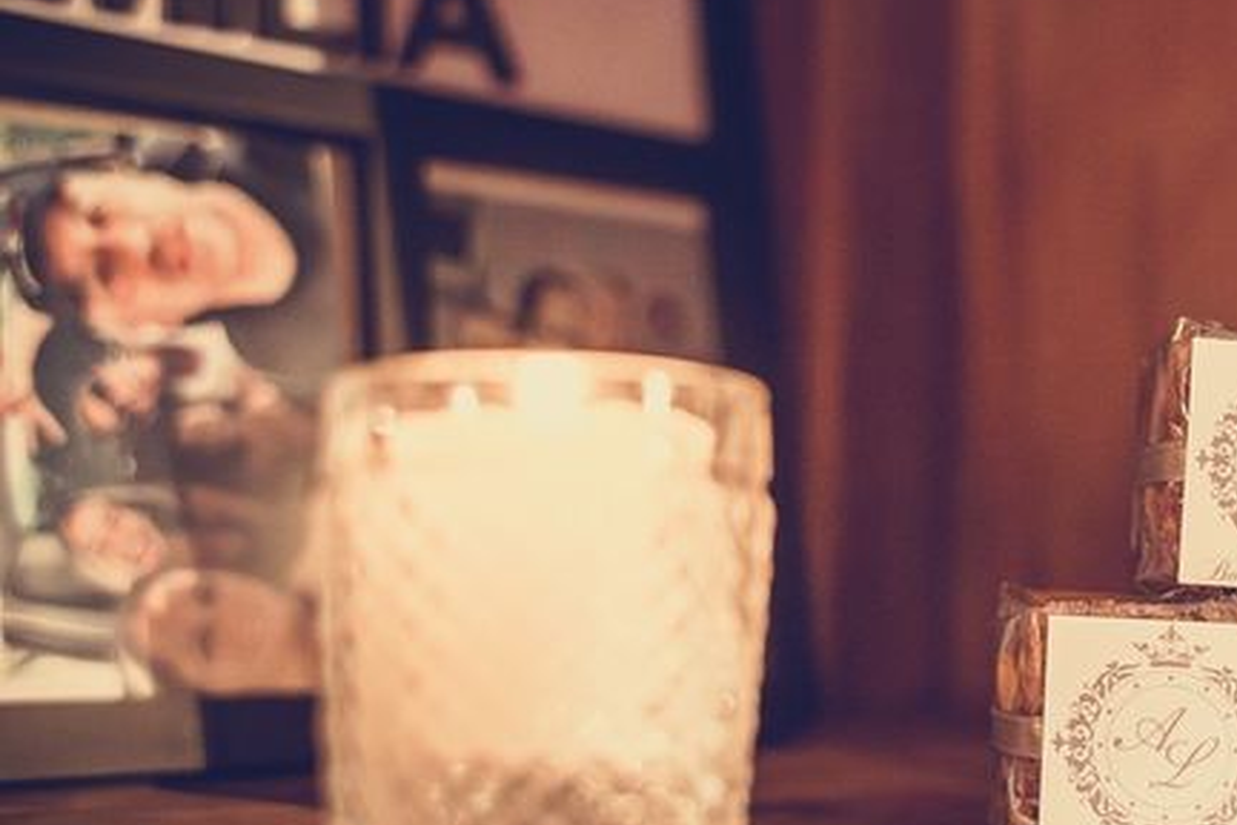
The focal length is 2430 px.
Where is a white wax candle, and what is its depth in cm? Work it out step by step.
Location: (539, 577)
Endpoints: (339, 582), (737, 571)
Size in the image = √((737 - 339)² + (582 - 571)²) = 398 px
Actual size ≈ 5.9 cm
Distance from the camera = focal length · actual size / size in the image = 2430 · 5.9 / 398 = 36.0 cm
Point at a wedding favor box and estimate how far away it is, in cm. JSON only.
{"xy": [1141, 734], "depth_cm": 45.0}
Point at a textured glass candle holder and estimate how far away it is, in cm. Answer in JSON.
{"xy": [539, 657], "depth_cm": 36.0}
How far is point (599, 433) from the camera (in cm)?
36.5
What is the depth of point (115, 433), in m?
0.540
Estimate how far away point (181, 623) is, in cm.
54.1
